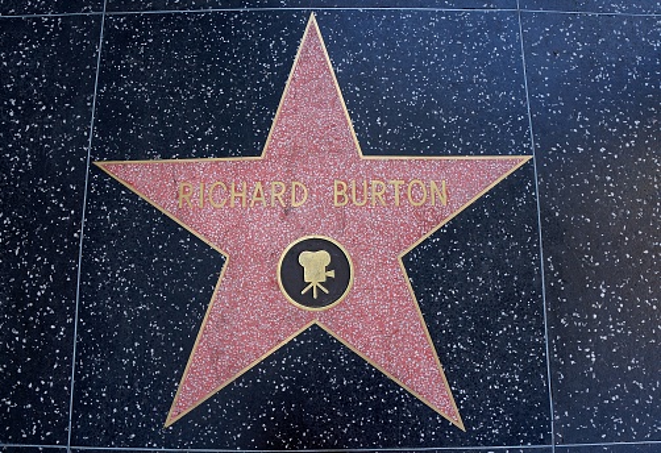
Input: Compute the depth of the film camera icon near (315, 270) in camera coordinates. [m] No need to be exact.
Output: 1.57 m
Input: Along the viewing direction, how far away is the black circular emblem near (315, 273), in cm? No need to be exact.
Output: 157 cm
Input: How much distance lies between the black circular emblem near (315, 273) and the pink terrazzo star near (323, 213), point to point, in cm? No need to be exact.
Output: 12 cm
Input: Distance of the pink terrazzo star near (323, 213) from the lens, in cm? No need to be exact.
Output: 160 cm
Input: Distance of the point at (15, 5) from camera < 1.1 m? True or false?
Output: False
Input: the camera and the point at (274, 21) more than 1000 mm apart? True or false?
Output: True
